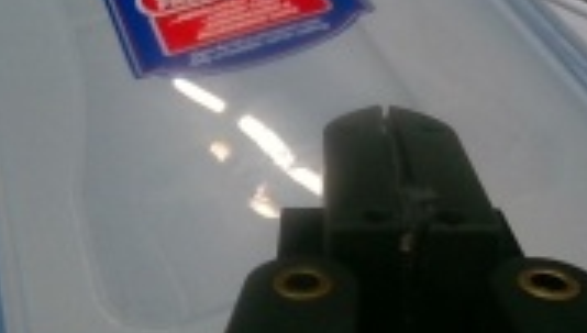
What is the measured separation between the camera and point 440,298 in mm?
78

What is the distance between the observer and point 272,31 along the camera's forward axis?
0.457 feet

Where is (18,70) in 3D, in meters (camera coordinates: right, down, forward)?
(-0.056, -0.020, 0.146)

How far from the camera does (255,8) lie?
5.77 inches

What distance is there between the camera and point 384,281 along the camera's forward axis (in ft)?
0.258

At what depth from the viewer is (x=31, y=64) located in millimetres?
147

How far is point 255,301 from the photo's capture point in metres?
0.070

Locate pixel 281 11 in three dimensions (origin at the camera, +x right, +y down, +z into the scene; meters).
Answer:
(-0.002, -0.032, 0.146)

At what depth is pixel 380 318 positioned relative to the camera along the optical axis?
79 millimetres

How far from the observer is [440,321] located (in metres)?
0.079

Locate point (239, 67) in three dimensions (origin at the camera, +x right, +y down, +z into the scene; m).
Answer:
(-0.010, -0.018, 0.128)

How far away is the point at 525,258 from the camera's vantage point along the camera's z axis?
77 millimetres
